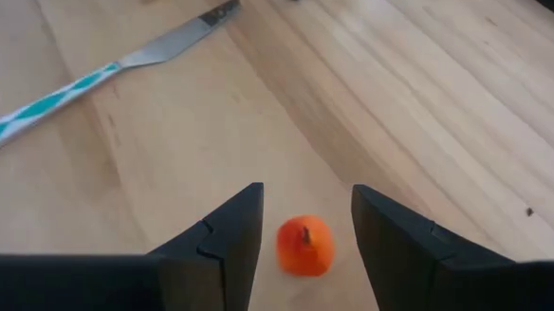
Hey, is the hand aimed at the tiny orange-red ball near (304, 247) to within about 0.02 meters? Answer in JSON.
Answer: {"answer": false}
